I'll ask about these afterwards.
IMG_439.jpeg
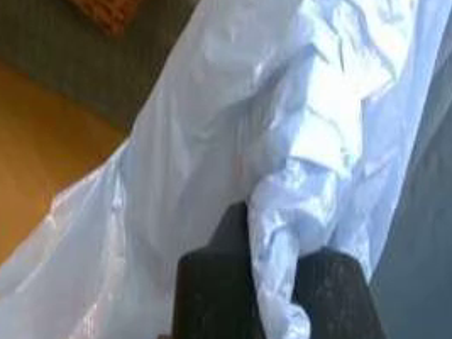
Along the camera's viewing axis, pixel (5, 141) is 35.6 inches out.
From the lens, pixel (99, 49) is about 38.5 inches away.
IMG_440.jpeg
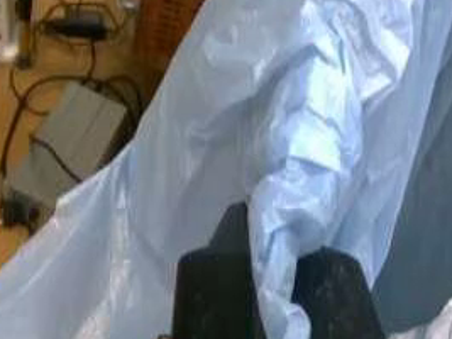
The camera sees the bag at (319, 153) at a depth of 4.2 inches.
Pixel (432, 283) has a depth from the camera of 8.8 inches.
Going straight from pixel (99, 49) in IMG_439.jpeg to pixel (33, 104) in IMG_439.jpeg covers 5.4 inches.
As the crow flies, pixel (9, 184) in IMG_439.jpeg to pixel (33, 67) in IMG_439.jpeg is 7.4 inches.
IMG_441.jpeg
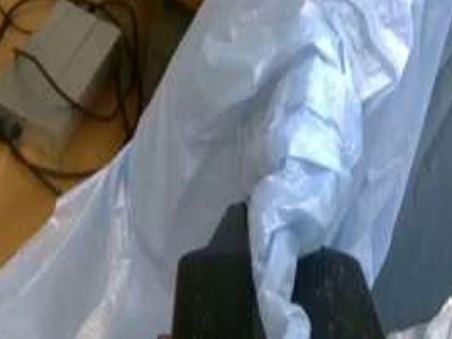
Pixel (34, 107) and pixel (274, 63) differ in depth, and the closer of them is pixel (274, 63).
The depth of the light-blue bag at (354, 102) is 4.4 inches.
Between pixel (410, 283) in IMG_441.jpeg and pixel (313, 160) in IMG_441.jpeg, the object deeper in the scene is pixel (410, 283) in IMG_441.jpeg.
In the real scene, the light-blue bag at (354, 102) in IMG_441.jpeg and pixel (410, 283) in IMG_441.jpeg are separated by 5.1 inches, point to point.
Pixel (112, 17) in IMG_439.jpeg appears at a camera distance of 38.6 inches.
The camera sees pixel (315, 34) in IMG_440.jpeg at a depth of 4.4 inches.
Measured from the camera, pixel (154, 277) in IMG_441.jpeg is 6.1 inches away.
